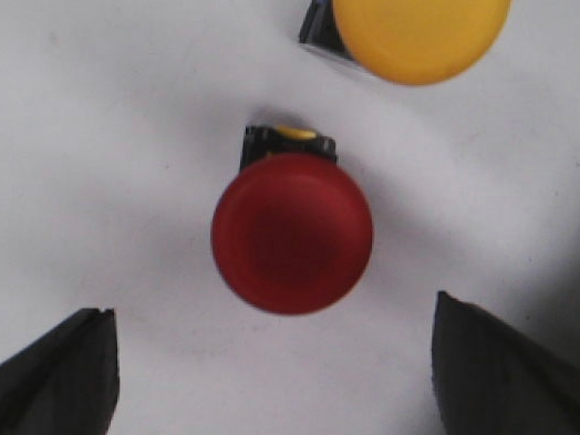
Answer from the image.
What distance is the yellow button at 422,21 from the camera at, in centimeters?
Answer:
around 11.8cm
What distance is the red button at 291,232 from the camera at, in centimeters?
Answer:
around 12.8cm
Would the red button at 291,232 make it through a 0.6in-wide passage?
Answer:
no
